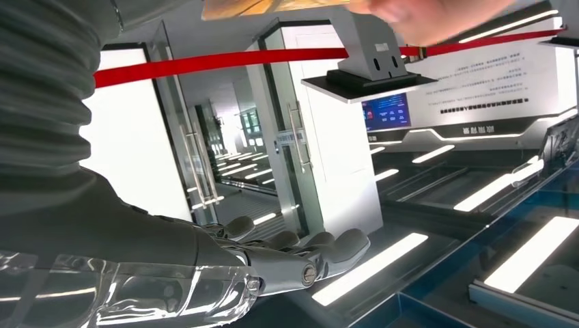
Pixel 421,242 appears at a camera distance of 3.064 m.
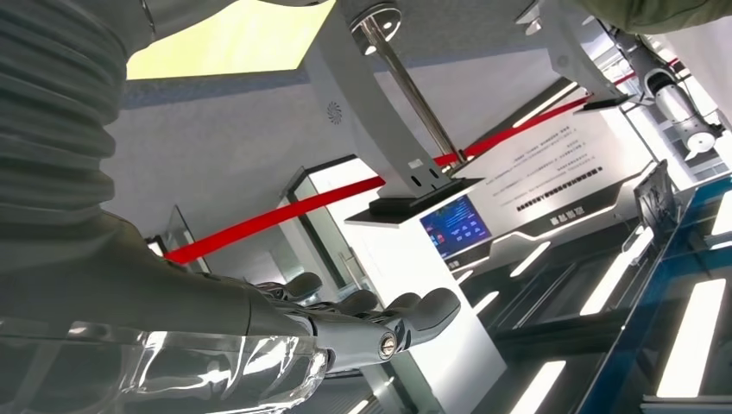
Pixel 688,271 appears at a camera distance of 3.463 m.
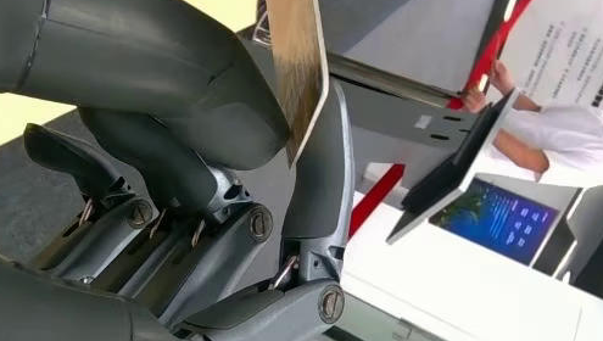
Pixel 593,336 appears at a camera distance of 3.069 m.
